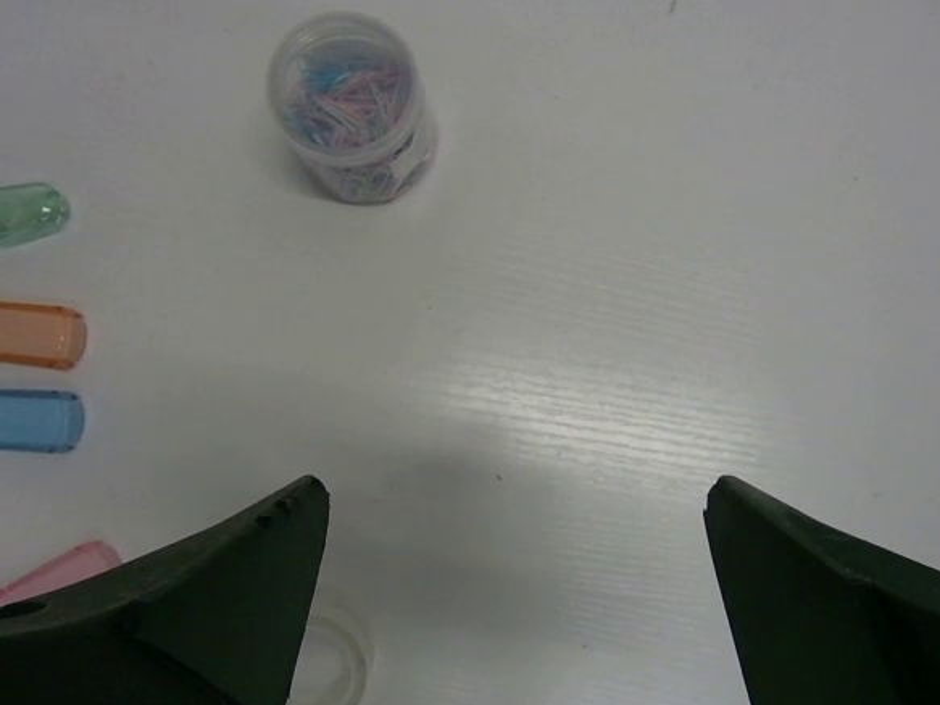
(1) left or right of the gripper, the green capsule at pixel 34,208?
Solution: left
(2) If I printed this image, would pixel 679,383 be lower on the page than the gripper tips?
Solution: no
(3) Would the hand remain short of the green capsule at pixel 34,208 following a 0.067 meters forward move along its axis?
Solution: yes
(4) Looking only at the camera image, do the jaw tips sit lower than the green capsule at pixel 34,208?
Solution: yes
